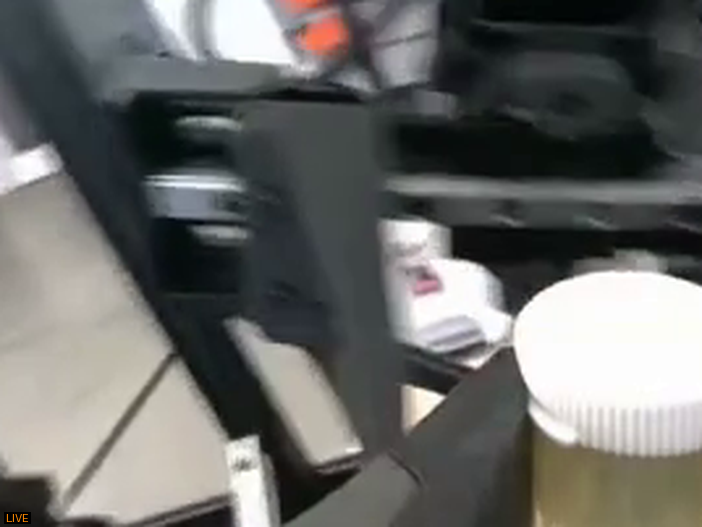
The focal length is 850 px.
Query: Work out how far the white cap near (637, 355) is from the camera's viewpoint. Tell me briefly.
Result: It's roughly 0.087m from the lens.
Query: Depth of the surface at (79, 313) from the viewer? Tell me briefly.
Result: I'd say 4.320m.
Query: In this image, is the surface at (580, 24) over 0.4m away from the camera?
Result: no
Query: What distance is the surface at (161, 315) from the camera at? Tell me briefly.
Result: Looks like 0.596m.
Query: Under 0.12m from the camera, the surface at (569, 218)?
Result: no
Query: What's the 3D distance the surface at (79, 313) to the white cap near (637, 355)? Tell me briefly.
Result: ~4.421m
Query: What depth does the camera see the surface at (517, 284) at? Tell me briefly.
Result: Close to 0.214m.
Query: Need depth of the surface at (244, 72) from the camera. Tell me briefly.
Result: 0.186m from the camera.
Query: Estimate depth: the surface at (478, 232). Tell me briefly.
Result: The camera is 0.198m from the surface at (478, 232).
